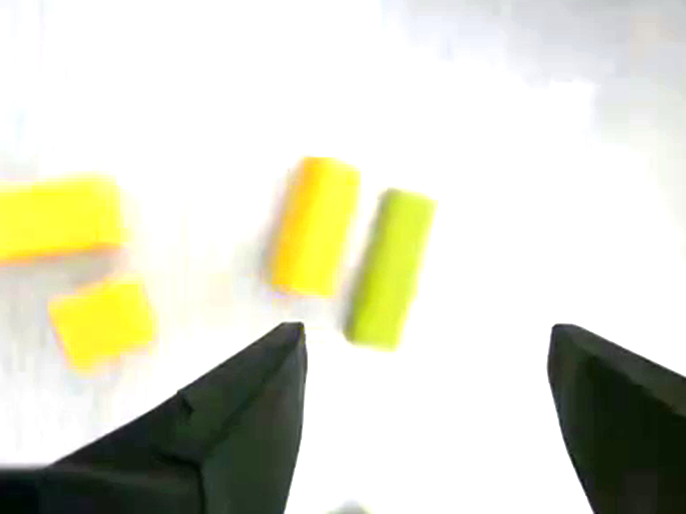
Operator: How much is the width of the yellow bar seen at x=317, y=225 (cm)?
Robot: 3.4 centimeters
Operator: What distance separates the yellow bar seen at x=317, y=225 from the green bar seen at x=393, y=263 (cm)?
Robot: 4.3 centimeters
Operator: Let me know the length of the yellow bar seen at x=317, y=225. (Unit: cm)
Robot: 6.1 centimeters
